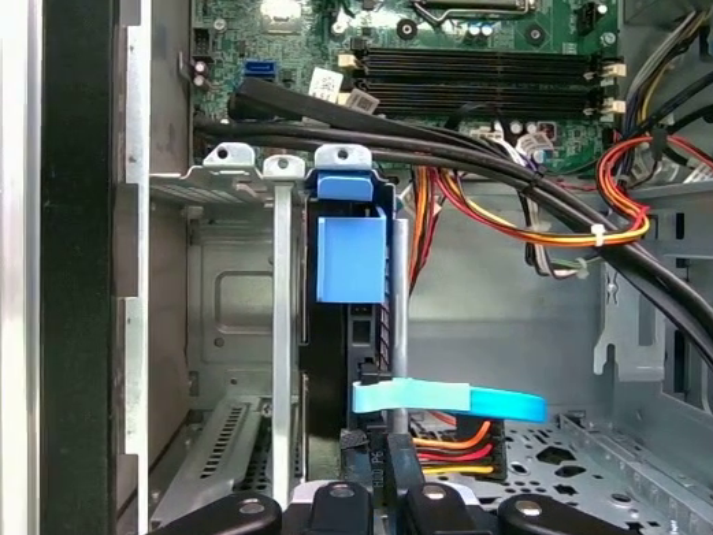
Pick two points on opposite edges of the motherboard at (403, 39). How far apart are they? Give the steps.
Physical size ≈ 24.2 cm
Opposite edges: (193, 39), (616, 39)
Size in pixels = 616 - 193 = 423 px
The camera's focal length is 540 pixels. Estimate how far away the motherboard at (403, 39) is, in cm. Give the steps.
Depth = focal length * physical size / size in pixels = 540 * 24.2 / 423 = 30.9 cm
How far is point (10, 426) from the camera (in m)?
0.32
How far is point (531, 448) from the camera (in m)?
0.29
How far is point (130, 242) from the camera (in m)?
0.15
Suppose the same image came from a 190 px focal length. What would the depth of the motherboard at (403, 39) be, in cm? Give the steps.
Depth = focal length * physical size / size in pixels = 190 * 24.2 / 423 = 10.9 cm
